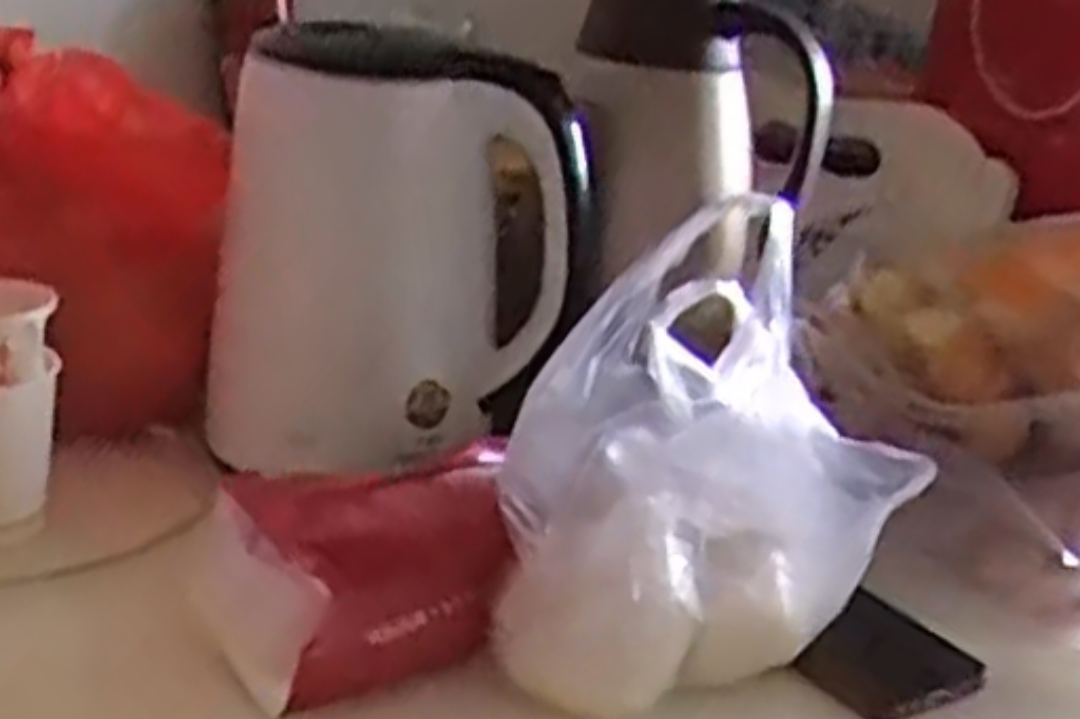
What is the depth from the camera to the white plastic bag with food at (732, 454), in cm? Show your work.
Edges: (777, 198), (554, 703)
Physical size parallel to the image plane ≈ 22.1 cm
Apparent size = √((777 − 554)² + (703 − 198)²) = 552 px
Focal length ≈ 1360 px
Distance from the camera = focal length × physical size ÷ apparent size = 1360 × 22.1 ÷ 552 = 54.4 cm
